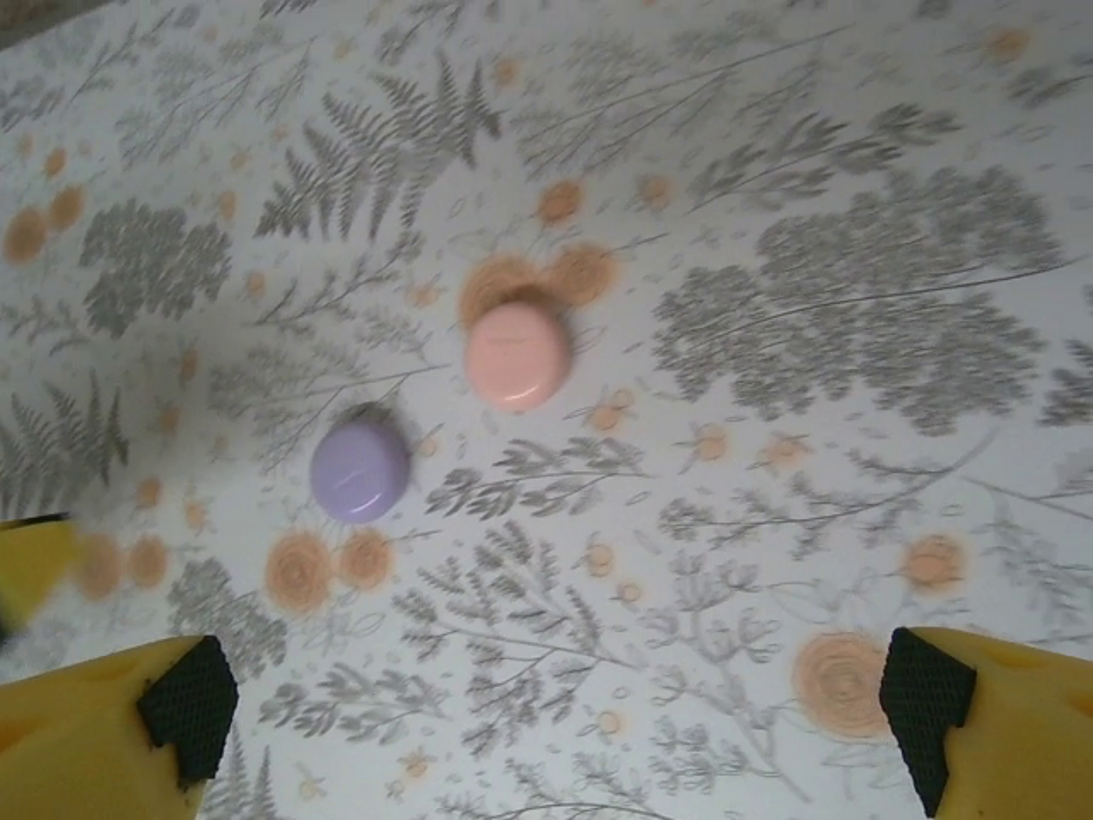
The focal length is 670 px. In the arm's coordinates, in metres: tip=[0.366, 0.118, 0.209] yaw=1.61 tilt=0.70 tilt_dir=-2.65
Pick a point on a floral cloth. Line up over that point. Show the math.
Floral cloth: pixel (798, 217)
Going straight down, the gripper lands at: (720, 574)
Gap right in the image ≈ 0.043 m
Gap up in the image ≈ 0.146 m
Image right, in the arm's axes = (cos(yaw), sin(yaw)) = (cos(1.61), sin(1.61)) = (-0.039, 0.999)
Image up, in the arm's axes = (-sin(yaw), cos(yaw)) = (-0.999, -0.039)
Move = gap right × image right + gap up × image up = 0.043 × (-0.039, 0.999) + 0.146 × (-0.999, -0.039) = (-0.148, 0.037) m
Target = tip + move = (0.366, 0.118) + (-0.148, 0.037) = (0.218, 0.155) m
Distance to move = √((-0.148)² + 0.037²) = 0.153 m
Lined up already (within 0.02 m)? 0.153 ≥ 0.02, so no
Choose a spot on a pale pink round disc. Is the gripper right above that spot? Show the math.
Pale pink round disc: pixel (518, 345)
Going straight down, the gripper lands at: (720, 574)
Gap right in the image ≈ -0.077 m
Gap up in the image ≈ 0.099 m
Image right, in the arm's axes = (cos(yaw), sin(yaw)) = (cos(1.61), sin(1.61)) = (-0.039, 0.999)
Image up, in the arm's axes = (-sin(yaw), cos(yaw)) = (-0.999, -0.039)
Move = gap right × image right + gap up × image up = -0.077 × (-0.039, 0.999) + 0.099 × (-0.999, -0.039) = (-0.096, -0.081) m
Target = tip + move = (0.366, 0.118) + (-0.096, -0.081) = (0.270, 0.037) m
Distance to move = √((-0.096)² + (-0.081)²) = 0.126 m
Lined up (within 0.02 m)? 0.126 ≥ 0.02, so no
